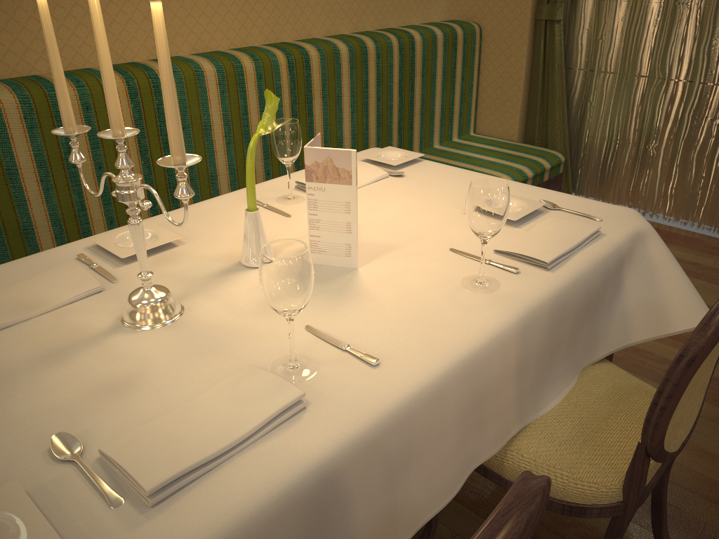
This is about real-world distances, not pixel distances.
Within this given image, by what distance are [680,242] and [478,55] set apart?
5.20 feet

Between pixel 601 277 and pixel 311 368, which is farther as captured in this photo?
pixel 601 277

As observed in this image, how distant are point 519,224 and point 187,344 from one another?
909 mm

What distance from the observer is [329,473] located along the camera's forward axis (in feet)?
2.94

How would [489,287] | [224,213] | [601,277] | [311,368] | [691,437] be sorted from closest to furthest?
[311,368] < [489,287] < [601,277] < [224,213] < [691,437]

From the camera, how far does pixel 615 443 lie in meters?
1.29

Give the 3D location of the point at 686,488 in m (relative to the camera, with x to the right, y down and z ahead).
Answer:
(0.94, 0.63, 1.80)

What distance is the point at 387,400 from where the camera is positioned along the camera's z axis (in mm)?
997

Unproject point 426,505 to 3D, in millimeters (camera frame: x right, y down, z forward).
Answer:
(118, 415, 1094)

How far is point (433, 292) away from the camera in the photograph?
1.30 metres

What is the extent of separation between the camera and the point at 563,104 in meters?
3.63

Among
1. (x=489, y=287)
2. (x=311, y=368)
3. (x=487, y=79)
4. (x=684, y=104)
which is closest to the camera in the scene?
(x=311, y=368)

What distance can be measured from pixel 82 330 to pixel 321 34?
229cm

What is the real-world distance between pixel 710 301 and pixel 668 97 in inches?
47.9

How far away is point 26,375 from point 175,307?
28 centimetres

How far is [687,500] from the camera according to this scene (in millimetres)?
1761

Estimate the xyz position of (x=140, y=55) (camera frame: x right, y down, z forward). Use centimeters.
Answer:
(-85, -83, 243)

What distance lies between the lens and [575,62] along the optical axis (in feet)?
11.9

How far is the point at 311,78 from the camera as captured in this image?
9.39 feet

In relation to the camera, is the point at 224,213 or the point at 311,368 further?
the point at 224,213

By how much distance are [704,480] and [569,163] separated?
2.29m

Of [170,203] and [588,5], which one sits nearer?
[170,203]

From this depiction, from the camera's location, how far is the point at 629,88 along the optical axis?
3.45 meters
